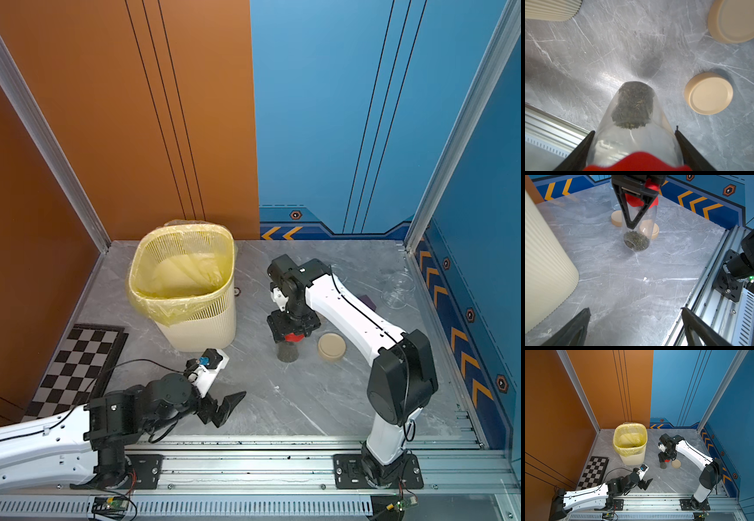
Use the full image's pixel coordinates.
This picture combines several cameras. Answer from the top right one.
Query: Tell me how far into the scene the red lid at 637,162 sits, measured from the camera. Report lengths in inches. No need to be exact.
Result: 2
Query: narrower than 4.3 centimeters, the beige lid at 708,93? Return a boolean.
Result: false
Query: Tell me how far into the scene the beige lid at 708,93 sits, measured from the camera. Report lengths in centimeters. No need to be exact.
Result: 20
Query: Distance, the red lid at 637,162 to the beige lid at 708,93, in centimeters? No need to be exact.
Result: 20
